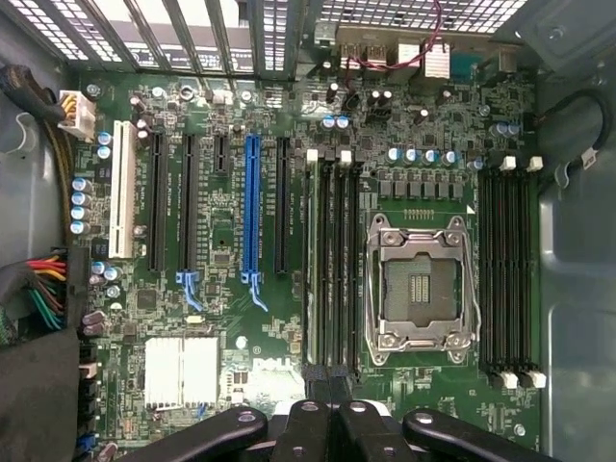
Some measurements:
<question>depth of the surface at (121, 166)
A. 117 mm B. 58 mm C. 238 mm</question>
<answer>C. 238 mm</answer>
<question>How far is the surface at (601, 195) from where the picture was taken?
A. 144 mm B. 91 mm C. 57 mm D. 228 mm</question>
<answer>D. 228 mm</answer>
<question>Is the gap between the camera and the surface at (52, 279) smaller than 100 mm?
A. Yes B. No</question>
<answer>B. No</answer>
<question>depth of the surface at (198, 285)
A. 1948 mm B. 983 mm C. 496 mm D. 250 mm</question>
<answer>D. 250 mm</answer>
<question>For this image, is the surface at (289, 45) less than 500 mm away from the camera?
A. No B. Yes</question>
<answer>B. Yes</answer>
